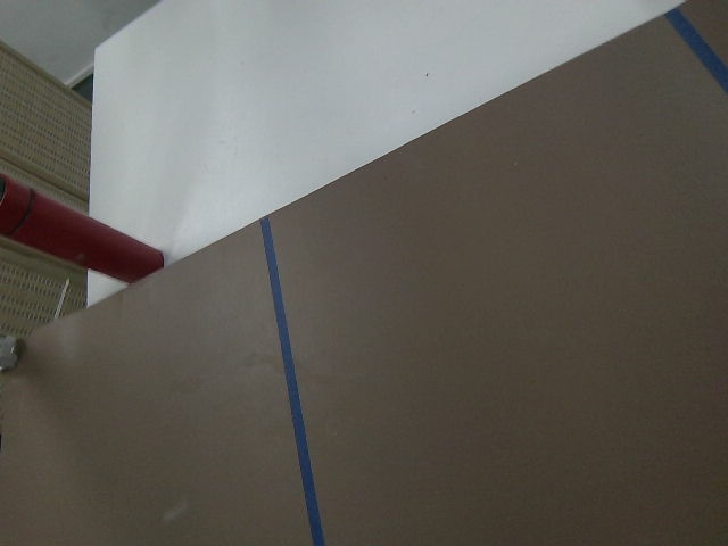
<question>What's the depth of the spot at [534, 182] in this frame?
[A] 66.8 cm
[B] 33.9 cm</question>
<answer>[B] 33.9 cm</answer>
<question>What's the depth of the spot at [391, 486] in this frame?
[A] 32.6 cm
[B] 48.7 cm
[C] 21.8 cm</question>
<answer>[A] 32.6 cm</answer>
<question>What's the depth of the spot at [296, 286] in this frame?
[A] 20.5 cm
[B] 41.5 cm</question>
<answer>[B] 41.5 cm</answer>
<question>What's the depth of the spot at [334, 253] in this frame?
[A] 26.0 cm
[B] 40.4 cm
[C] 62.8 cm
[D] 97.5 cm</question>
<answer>[B] 40.4 cm</answer>
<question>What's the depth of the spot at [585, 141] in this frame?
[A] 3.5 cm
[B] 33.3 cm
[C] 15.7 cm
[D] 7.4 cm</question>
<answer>[B] 33.3 cm</answer>
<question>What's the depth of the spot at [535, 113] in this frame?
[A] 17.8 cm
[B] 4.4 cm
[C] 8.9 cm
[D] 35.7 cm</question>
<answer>[D] 35.7 cm</answer>
